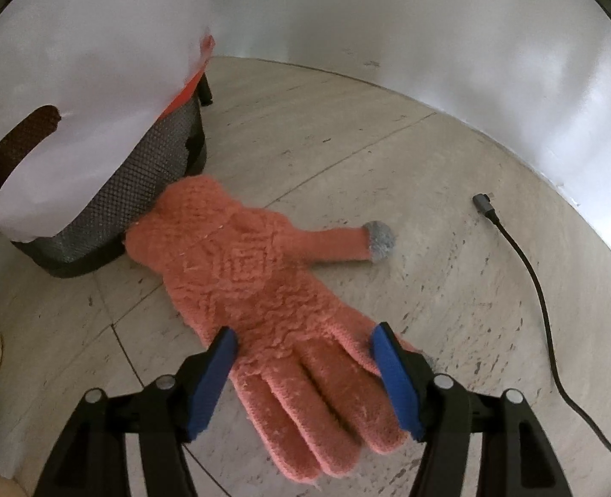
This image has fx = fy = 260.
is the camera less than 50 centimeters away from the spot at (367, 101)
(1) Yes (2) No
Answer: 1
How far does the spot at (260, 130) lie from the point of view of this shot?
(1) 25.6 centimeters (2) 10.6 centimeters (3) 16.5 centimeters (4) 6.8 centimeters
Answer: 1
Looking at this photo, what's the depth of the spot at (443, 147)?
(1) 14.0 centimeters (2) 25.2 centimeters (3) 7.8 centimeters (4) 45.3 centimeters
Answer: 2
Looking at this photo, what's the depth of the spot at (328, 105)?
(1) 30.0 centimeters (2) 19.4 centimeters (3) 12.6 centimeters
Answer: 1
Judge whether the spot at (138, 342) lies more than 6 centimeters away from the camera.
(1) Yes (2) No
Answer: 1
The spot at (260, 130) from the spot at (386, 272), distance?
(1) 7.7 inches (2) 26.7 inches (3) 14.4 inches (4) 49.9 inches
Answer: 1
